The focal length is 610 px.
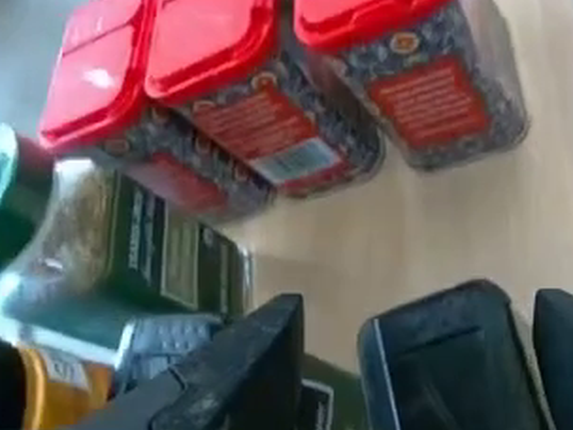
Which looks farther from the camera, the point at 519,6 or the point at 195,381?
the point at 519,6

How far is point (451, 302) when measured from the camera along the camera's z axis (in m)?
0.11

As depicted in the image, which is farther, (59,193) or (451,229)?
(451,229)

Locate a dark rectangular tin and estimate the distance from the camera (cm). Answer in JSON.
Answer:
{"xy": [458, 413], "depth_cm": 9.9}

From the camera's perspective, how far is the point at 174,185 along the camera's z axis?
239 millimetres

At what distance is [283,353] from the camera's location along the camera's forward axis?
8.0cm

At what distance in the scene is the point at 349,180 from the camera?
237 millimetres

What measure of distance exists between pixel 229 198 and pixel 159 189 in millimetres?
27

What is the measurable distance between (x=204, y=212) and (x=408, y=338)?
0.16 m

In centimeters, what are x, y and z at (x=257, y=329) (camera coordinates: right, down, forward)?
(-0.4, 1.6, 8.9)

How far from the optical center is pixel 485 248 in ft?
0.65

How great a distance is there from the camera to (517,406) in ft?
0.31

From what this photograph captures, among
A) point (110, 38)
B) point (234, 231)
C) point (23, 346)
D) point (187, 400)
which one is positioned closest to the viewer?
point (187, 400)

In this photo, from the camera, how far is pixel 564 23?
0.22m

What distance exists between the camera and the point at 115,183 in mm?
200

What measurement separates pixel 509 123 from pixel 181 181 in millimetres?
122

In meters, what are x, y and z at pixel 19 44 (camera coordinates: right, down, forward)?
(-1.081, -0.701, 2.652)

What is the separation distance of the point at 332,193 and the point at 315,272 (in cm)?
3.3
